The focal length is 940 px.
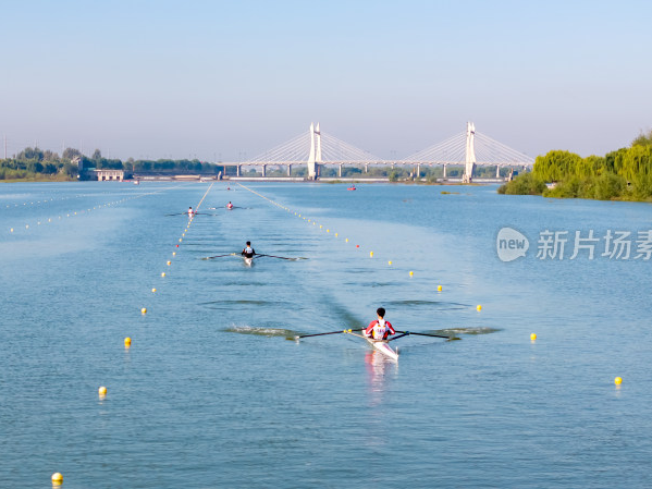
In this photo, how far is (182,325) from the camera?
36.4 meters

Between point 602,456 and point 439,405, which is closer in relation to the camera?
point 602,456

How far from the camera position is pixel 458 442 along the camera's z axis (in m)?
21.5

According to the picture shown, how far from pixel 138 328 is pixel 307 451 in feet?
53.3

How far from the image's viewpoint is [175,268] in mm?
57102

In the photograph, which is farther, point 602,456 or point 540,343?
point 540,343

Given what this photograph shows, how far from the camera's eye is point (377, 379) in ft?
90.9

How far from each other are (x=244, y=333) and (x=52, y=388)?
9965 mm

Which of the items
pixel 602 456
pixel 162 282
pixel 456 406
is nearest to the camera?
pixel 602 456

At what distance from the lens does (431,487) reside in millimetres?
18745

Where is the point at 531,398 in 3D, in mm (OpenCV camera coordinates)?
(5593, 4176, 25725)

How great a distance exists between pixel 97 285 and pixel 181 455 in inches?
1156

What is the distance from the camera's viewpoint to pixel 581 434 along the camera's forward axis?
2242 cm

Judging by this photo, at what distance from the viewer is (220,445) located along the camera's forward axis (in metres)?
21.1

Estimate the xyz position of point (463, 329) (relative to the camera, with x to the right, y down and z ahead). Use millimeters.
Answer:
(5234, 3243, 36048)

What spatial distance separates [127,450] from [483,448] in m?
7.91

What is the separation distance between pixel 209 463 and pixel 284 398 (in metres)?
5.62

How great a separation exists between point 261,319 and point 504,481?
65.8ft

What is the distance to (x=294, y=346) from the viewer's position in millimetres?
32639

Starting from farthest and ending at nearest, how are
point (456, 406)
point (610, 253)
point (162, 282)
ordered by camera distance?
point (610, 253) → point (162, 282) → point (456, 406)

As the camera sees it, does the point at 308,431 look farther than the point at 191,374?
No

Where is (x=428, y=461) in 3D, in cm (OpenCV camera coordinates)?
(219, 464, 2020)

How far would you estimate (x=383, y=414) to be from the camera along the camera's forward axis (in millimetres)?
23809
